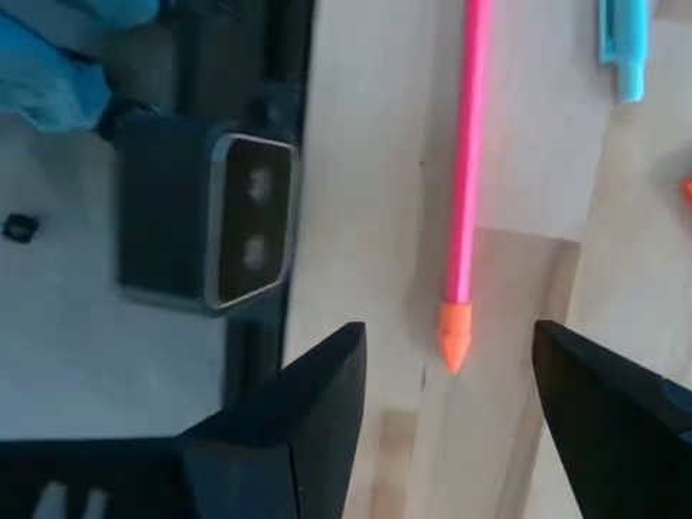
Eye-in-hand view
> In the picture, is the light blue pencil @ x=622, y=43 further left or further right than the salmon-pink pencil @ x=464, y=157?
Right.
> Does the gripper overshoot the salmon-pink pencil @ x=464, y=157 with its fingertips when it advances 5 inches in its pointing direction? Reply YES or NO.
YES.
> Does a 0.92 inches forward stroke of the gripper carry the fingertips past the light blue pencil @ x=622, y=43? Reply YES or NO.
NO.
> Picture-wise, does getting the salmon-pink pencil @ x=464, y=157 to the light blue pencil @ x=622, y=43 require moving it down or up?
Up.
